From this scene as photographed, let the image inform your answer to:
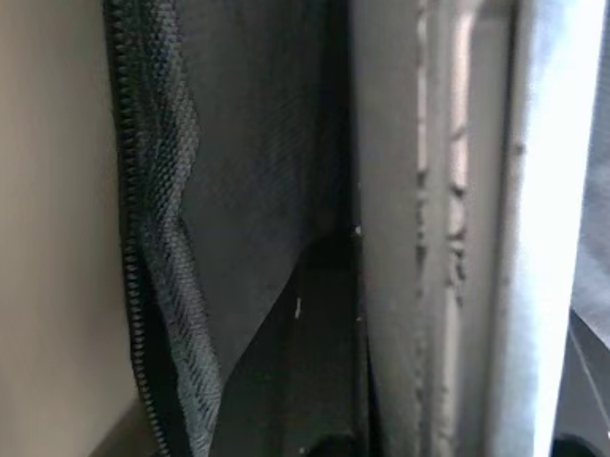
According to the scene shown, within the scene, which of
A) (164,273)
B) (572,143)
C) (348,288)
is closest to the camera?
(572,143)

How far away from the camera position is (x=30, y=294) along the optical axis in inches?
3.78

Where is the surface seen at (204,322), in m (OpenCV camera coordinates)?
(-0.016, 0.015, 0.100)

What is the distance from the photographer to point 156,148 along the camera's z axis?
0.272ft

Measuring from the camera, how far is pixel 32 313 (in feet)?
0.319

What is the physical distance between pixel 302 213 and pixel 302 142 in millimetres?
10

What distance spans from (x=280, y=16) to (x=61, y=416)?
0.076 metres

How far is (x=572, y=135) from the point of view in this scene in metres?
0.050

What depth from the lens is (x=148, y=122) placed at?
0.262ft

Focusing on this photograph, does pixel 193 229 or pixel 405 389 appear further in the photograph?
pixel 193 229

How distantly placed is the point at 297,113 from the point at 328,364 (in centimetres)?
3.4

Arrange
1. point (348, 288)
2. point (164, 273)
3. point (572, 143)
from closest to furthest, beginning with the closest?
1. point (572, 143)
2. point (348, 288)
3. point (164, 273)

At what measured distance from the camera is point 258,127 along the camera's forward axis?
0.082 m

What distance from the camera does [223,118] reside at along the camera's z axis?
80mm

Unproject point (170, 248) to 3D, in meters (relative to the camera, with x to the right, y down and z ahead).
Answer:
(-0.019, 0.003, 0.091)

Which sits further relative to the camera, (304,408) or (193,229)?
(193,229)

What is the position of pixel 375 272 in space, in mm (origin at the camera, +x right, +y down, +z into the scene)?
(7, 4, 62)

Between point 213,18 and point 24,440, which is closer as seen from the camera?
point 213,18

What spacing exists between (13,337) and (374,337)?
61 mm

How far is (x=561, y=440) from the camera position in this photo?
0.060 metres

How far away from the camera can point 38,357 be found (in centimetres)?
10.1
